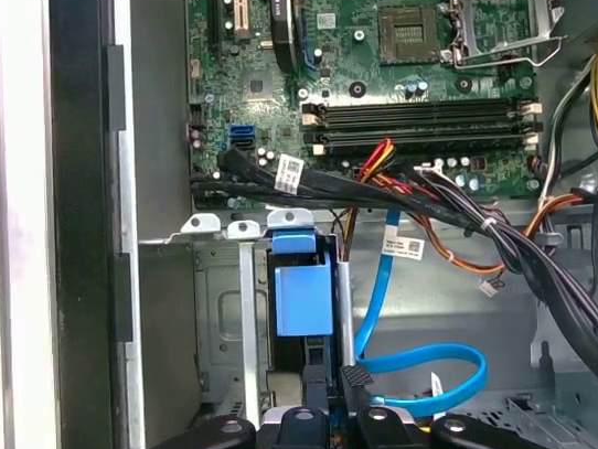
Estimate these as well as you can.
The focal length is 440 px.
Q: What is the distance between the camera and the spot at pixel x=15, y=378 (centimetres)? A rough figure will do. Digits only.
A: 33
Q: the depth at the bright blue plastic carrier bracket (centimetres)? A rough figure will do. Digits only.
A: 17
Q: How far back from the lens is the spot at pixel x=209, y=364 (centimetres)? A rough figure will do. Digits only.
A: 32
